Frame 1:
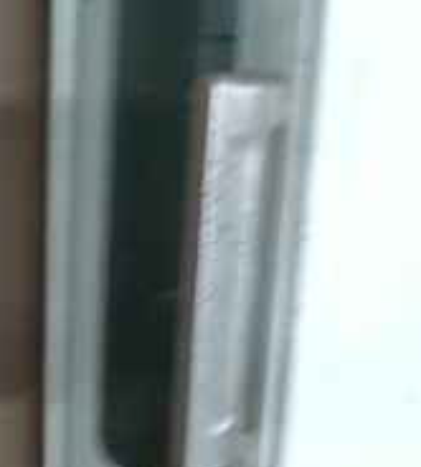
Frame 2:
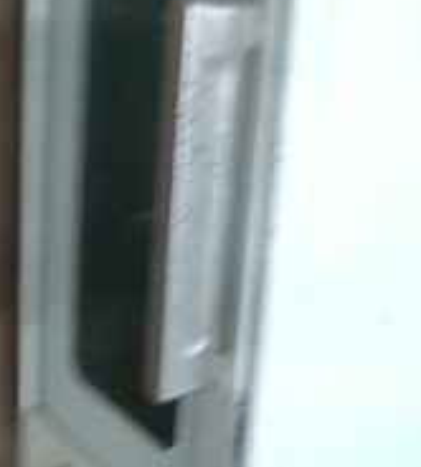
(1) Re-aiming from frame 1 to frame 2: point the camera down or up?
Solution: down
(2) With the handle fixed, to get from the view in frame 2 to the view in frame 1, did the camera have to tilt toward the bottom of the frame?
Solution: no
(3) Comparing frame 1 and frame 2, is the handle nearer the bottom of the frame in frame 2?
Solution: no
